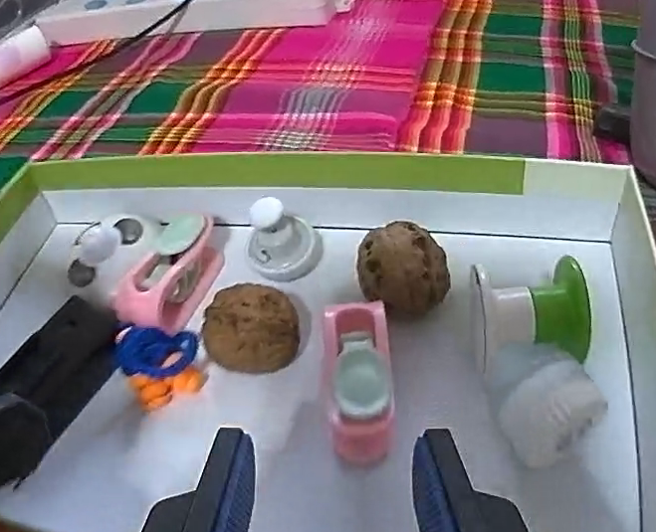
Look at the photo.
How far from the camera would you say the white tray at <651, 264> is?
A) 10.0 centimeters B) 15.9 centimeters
B

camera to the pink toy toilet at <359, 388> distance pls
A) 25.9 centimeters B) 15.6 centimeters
B

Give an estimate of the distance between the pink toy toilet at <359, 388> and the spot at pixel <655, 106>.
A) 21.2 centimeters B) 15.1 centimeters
B

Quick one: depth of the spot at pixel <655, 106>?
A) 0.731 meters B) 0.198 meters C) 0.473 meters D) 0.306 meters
B

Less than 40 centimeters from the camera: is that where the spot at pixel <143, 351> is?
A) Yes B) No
A

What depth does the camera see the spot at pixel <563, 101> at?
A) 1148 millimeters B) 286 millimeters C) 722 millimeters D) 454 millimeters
B

